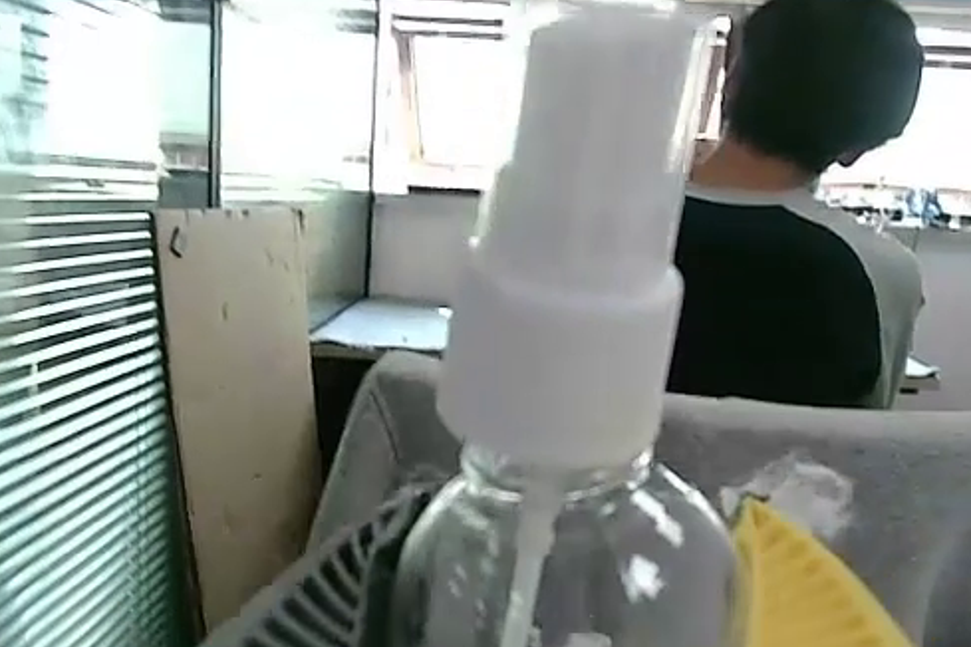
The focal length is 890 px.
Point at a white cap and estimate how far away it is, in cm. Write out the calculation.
Location: (568, 290)
Opposite edges: (480, 212), (673, 242)
Size in the image = sqrt((673 - 480)^2 + (242 - 212)^2) = 195 px
Actual size ≈ 1.9 cm
Depth = focal length * actual size / size in the image = 890 * 1.9 / 195 = 8.7 cm
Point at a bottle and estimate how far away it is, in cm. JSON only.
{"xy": [568, 620], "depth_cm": 9.1}
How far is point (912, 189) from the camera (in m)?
2.241
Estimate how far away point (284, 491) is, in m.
1.393
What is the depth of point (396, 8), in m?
2.169
